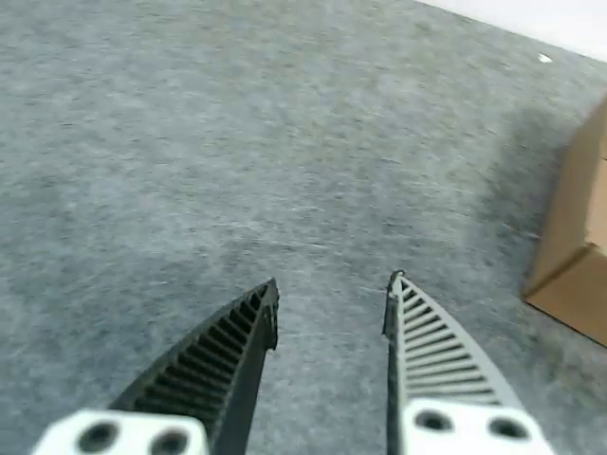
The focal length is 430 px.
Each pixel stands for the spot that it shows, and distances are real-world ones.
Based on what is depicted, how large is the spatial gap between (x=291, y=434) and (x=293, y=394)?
0.050 feet

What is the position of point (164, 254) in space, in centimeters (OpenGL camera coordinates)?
(-6.8, -1.3, -21.1)

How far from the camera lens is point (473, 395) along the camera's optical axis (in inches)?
3.26

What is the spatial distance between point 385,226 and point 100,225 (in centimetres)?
14.9

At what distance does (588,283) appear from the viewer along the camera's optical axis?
191mm

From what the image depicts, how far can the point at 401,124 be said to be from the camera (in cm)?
29.1

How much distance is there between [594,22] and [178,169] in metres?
0.377

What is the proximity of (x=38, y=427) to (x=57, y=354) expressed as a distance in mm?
29

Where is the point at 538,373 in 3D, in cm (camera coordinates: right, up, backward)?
(10.9, -6.8, -19.9)

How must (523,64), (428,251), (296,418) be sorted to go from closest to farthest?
1. (296,418)
2. (428,251)
3. (523,64)

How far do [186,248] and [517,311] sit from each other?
0.169 m

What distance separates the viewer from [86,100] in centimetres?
26.7

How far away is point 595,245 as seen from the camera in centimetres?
17.9

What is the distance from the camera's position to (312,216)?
0.235 meters

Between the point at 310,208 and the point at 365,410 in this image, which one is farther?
the point at 310,208

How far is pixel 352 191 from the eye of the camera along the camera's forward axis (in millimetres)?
250

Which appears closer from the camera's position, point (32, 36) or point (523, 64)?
point (32, 36)

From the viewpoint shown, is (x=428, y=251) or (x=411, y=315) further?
(x=428, y=251)

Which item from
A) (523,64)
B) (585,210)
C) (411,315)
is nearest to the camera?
(411,315)

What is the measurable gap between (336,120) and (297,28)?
0.360ft

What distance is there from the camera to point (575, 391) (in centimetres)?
19.6

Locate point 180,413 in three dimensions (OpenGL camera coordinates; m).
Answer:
(-0.023, -0.035, -0.081)

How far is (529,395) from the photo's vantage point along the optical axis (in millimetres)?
192
